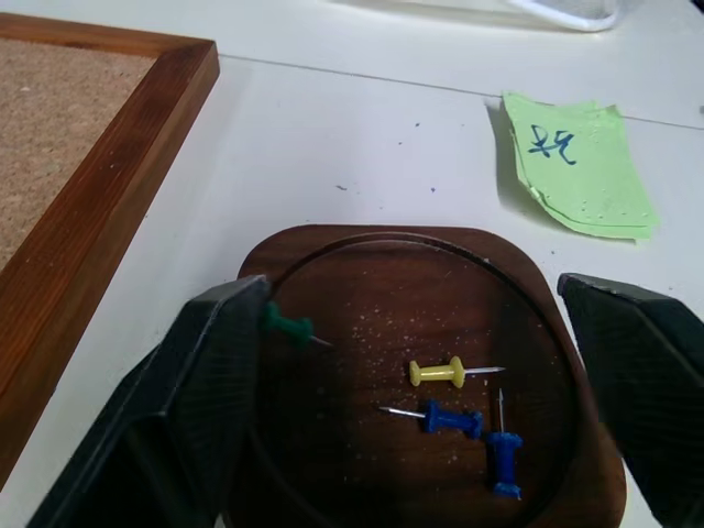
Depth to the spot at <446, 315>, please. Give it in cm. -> approx. 14.6cm
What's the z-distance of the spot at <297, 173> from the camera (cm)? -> approx. 18.5cm
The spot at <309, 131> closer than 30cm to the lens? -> yes
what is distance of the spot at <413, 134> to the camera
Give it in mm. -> approx. 215mm
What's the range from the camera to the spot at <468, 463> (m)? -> approx. 0.119m
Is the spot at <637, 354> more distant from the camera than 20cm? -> no
